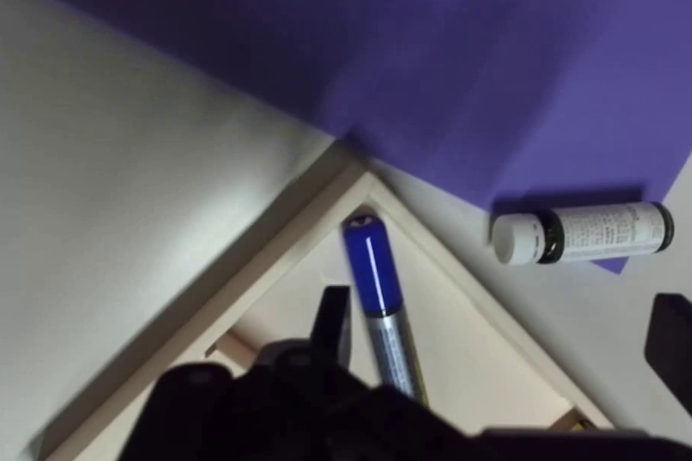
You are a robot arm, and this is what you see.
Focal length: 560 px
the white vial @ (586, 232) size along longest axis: 8.1 cm
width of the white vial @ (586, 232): 2.4 cm
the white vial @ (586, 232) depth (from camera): 23.2 cm
